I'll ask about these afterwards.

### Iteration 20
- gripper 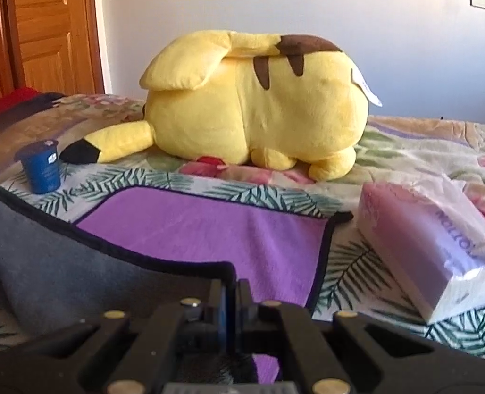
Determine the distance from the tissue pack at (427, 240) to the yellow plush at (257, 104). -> Close to 352 mm.

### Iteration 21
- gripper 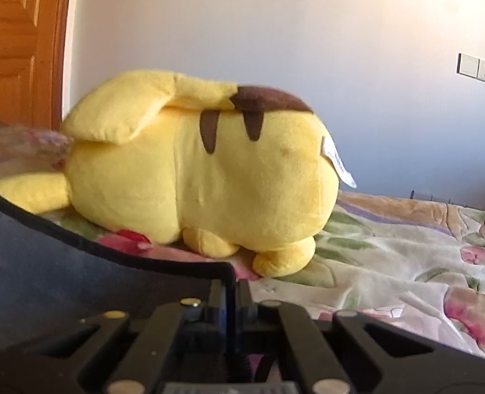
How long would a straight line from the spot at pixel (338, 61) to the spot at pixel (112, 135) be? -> The distance is about 1119 mm.
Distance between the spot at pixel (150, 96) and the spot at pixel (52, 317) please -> Around 321 mm.
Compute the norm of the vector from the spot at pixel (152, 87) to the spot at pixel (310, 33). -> It comes to 1056 mm.
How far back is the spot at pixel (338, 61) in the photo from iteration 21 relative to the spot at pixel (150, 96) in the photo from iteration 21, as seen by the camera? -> Roughly 850 mm farther from the camera.
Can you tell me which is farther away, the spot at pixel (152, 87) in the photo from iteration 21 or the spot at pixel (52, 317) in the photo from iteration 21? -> The more distant is the spot at pixel (152, 87) in the photo from iteration 21.
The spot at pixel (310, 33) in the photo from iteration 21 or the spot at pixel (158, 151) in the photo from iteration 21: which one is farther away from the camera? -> The spot at pixel (310, 33) in the photo from iteration 21, it's more distant.
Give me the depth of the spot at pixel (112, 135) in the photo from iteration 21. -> It's 401 mm away.
